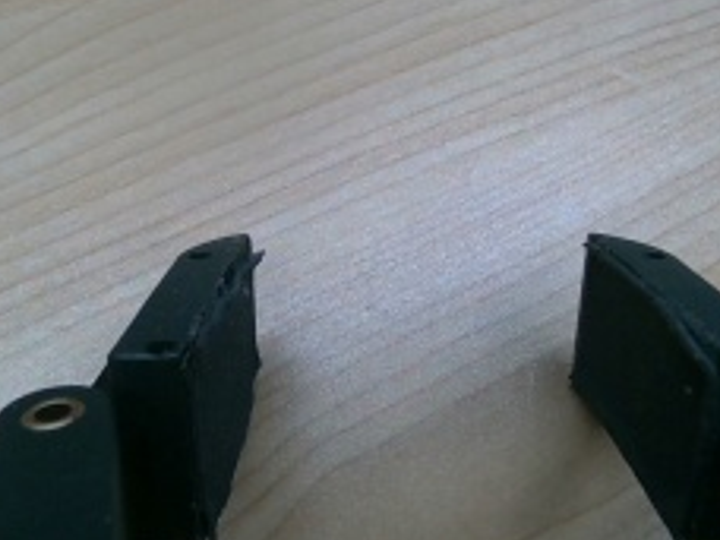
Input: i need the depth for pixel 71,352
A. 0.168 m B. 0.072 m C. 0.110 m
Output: C.
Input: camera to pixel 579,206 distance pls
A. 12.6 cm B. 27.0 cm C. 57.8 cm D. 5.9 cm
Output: A.
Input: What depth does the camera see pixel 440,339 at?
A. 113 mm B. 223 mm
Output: A.
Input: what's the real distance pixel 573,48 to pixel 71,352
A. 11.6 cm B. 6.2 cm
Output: A.
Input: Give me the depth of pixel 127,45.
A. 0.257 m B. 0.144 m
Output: B.
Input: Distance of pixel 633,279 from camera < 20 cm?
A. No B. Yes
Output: B.
